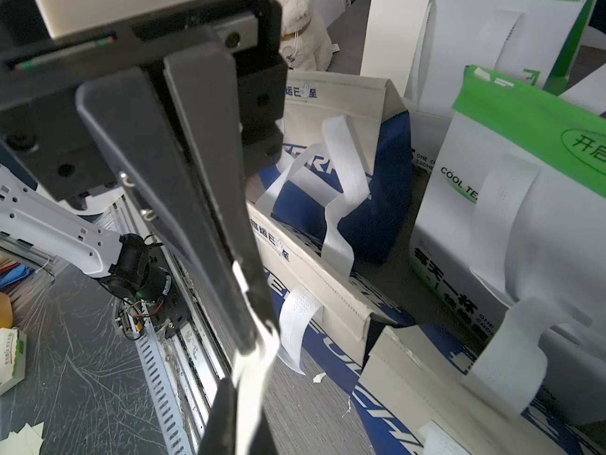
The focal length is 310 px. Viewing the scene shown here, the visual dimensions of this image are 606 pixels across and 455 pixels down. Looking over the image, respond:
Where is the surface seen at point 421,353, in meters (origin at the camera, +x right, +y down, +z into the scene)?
(0.066, 0.068, 0.200)

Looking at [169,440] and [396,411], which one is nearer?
[396,411]

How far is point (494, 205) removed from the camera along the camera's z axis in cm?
25.1

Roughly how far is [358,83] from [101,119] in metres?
0.255

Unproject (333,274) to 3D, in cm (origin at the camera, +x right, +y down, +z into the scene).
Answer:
(1.8, 2.9, 21.8)

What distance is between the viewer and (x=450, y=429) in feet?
0.582

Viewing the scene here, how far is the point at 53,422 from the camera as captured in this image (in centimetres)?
51.1

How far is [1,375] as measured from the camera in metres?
0.526

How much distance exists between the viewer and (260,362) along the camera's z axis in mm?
83

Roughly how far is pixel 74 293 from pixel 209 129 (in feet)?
2.521

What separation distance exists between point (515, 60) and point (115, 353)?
0.695m

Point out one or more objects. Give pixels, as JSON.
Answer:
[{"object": "receipt", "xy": [255, 364]}]

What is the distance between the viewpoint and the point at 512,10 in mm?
316

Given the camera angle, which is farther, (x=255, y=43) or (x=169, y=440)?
(x=169, y=440)

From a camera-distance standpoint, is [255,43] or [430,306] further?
[430,306]

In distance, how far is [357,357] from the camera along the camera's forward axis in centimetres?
25.1

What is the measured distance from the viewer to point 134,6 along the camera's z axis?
0.090 m

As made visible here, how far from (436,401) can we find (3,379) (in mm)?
778
